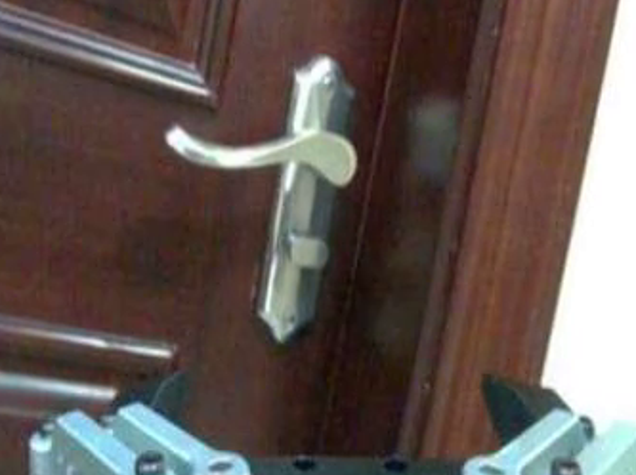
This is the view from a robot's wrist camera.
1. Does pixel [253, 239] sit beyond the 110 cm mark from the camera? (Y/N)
N
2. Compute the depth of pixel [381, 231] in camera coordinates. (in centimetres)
44.0 cm
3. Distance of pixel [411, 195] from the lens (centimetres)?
41.0 cm
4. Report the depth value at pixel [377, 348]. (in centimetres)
42.8 cm
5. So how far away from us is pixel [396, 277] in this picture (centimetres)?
41.7 cm
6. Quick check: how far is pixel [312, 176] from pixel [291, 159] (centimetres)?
4.0 cm
